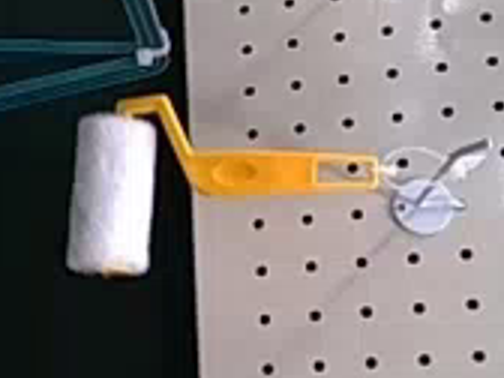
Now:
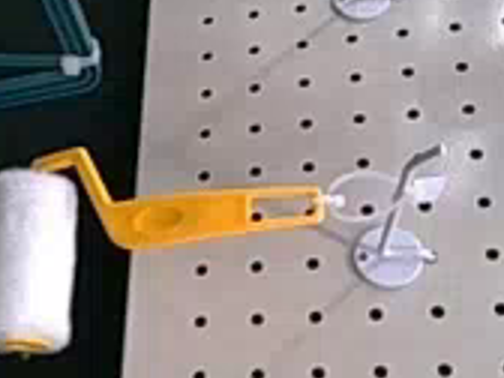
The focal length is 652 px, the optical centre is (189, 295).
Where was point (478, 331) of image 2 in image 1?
[500, 269]
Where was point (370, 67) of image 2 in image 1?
[400, 19]
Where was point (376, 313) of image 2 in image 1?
[414, 257]
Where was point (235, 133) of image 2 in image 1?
[278, 90]
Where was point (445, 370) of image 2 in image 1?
[473, 304]
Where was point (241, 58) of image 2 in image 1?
[277, 11]
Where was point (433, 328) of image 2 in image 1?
[462, 268]
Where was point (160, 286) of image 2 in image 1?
[222, 239]
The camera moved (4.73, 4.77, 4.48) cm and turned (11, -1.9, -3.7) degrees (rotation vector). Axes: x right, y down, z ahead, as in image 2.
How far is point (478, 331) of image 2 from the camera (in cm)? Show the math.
Same point in image 1: (500, 269)
Lens distortion: small
Without the rotation = (500, 269) rotated by (-11, 1.9, 3.7) degrees = (529, 417)
Disparity in y = 417 - 331 = 86 px
Pixels from centre = 417 - 295 = 122 px
Depth = (focal length × move down - pixels from centre × move ahead) / disparity = (652 × 4.77 - 122 × 4.48) / 86 = (3110.04 - 546.56) / 86 = 2563.48 / 86 = 29.8 cm
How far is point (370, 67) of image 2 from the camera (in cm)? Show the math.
Same point in image 1: (400, 19)
Lens distortion: small
Without the rotation = (400, 19) rotated by (-11, 1.9, 3.7) degrees = (424, 169)
Disparity in y = 169 - 67 = 102 px
Pixels from centre = 169 - 295 = -126 px
Depth = (focal length × move down - pixels from centre × move ahead) / disparity = (652 × 4.77 - (-126) × 4.48) / 102 = (3110.04 - (-564.48)) / 102 = 3674.52 / 102 = 36.0 cm
